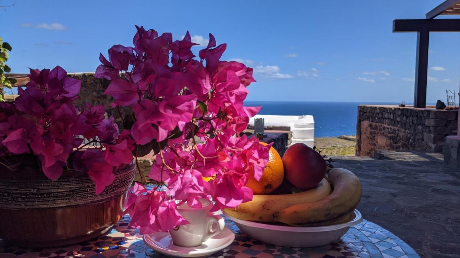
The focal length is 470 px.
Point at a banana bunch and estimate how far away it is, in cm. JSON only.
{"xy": [307, 204], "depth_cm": 67.9}
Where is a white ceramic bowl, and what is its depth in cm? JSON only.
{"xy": [295, 233], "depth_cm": 64.9}
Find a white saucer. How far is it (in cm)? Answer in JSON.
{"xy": [195, 251], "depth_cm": 61.5}
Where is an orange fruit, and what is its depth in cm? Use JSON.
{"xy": [268, 174], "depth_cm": 73.2}
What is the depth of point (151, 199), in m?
0.561
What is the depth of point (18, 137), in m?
0.524
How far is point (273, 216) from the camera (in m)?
0.677
